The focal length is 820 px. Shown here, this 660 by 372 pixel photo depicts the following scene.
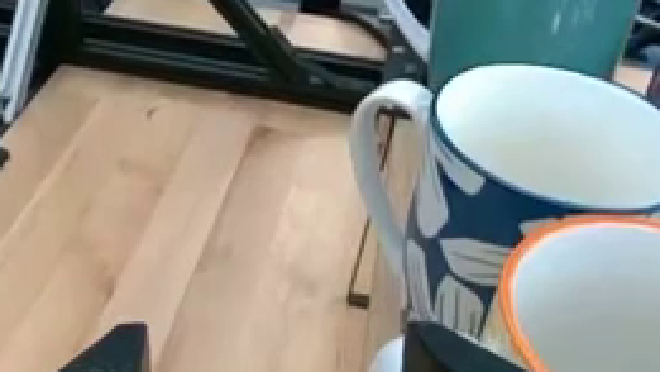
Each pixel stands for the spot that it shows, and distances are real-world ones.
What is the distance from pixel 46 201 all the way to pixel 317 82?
273 mm

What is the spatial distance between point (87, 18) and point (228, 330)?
16.30 inches

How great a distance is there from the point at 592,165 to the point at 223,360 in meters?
0.291

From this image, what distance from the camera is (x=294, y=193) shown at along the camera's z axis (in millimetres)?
652

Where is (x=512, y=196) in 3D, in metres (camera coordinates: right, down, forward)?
(0.052, 0.003, 0.250)

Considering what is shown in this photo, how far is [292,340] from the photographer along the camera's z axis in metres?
0.526

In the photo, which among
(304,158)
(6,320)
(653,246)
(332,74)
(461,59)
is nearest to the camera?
(653,246)

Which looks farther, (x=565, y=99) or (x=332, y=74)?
(x=332, y=74)

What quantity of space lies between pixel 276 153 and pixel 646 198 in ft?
1.490

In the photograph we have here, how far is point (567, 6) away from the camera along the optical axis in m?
0.354

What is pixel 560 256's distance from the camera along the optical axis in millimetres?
233

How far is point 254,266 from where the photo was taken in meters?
0.576

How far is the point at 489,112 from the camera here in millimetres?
292

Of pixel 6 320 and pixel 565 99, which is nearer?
pixel 565 99

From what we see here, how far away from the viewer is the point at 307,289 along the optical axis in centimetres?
56.5

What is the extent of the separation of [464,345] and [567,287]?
0.141 m

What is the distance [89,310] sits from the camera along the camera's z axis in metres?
0.519

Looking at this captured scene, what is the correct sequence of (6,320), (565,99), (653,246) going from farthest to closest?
(6,320) → (565,99) → (653,246)

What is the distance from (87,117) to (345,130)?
0.228 meters

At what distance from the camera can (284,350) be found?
1.703 feet

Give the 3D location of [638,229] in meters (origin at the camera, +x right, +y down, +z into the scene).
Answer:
(0.084, 0.012, 0.240)

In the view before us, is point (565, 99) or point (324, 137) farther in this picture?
point (324, 137)

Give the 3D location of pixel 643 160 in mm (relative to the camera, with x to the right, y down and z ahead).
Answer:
(99, -8, 280)
